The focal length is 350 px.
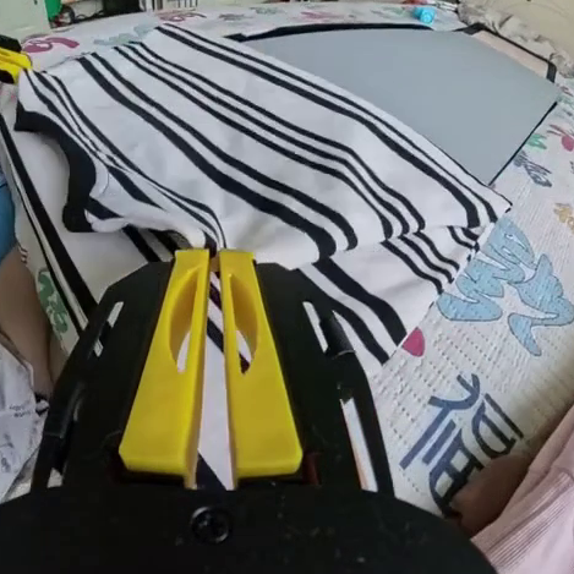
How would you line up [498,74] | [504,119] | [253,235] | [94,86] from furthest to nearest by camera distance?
[498,74] > [504,119] > [94,86] > [253,235]

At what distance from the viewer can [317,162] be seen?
0.919 ft

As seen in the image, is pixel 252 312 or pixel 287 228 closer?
pixel 252 312

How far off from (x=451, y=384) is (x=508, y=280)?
0.127 metres

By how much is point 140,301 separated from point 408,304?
0.613 ft

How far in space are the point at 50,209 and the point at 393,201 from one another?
272 mm

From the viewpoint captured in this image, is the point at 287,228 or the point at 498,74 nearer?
the point at 287,228

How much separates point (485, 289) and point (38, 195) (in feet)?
1.240

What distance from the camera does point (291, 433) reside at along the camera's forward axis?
6.7cm

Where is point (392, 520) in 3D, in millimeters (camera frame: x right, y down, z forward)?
(19, 39, 50)

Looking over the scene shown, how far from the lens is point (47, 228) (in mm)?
212

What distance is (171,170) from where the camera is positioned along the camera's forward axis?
0.254 metres

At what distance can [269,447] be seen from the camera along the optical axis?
6.4 centimetres

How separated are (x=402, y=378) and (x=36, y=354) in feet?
1.407

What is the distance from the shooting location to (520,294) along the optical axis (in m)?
0.273

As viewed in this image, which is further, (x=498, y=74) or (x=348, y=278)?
(x=498, y=74)

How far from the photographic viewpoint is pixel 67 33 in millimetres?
463

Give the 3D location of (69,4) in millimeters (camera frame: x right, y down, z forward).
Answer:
(-1351, -1881, 1493)

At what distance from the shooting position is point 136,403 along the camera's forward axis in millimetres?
67

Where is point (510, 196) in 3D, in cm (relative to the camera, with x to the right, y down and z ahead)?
(26.2, -9.7, 35.2)

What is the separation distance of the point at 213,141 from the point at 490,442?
31.4cm

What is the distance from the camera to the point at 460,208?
283 mm

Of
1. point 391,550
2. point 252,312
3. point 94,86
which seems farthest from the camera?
point 94,86
